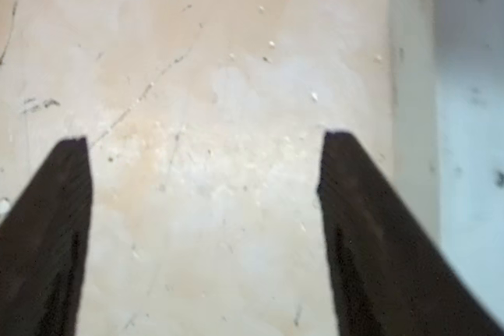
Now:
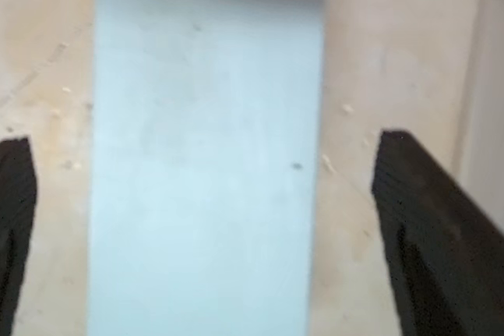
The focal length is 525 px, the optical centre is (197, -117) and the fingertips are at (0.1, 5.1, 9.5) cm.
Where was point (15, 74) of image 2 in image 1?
[111, 112]
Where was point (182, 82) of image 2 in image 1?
[249, 111]
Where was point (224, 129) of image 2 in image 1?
[280, 150]
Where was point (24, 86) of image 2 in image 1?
[120, 122]
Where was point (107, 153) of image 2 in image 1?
[192, 177]
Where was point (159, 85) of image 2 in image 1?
[231, 114]
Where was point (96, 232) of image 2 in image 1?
[187, 246]
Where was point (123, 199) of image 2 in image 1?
[205, 215]
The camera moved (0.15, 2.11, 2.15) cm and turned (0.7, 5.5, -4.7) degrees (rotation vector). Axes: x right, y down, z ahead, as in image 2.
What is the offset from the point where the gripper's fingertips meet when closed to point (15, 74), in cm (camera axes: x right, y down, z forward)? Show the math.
Same point in image 1: (111, 112)
Lens distortion: small, but non-square pixels can throw off triangulation
Depth ≈ 17.2 cm
Right of the camera ≈ -6.0 cm
Down from the camera ≈ 5.8 cm
From the fingertips = (right, down, depth) - fingertips = (-6.0, 5.8, 17.2) - (0.1, 5.1, 9.5) = (-6.1, 0.7, 7.7) cm
Would the fingertips close on that exact spot? no
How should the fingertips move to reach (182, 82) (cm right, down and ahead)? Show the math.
Same point in image 1: (249, 111)
Lens distortion: small, but non-square pixels can throw off triangulation
Depth ≈ 13.9 cm
Right of the camera ≈ -0.4 cm
Down from the camera ≈ 4.9 cm
From the fingertips = (right, down, depth) - fingertips = (-0.4, 4.9, 13.9) - (0.1, 5.1, 9.5) = (-0.5, -0.2, 4.4) cm
Would the fingertips close on that exact spot? no
